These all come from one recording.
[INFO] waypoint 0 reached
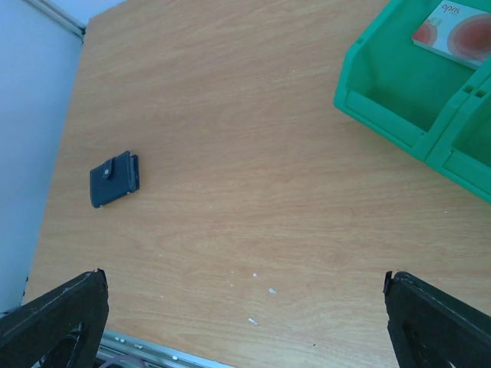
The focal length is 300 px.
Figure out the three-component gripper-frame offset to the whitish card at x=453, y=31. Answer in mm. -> right by 224, up by 78, forward by 293
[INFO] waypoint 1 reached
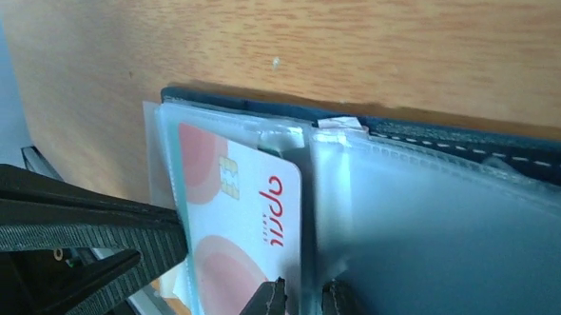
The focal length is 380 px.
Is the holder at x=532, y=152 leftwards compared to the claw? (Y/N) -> N
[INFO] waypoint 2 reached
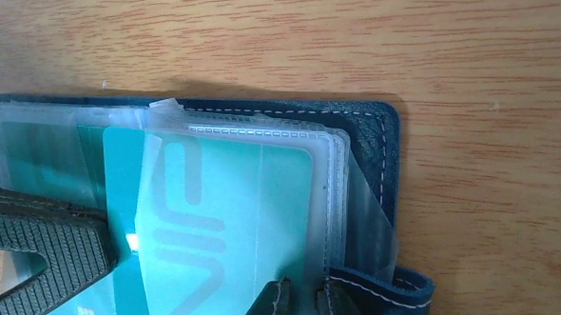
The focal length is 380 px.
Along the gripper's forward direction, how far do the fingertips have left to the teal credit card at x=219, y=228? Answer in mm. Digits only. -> 11
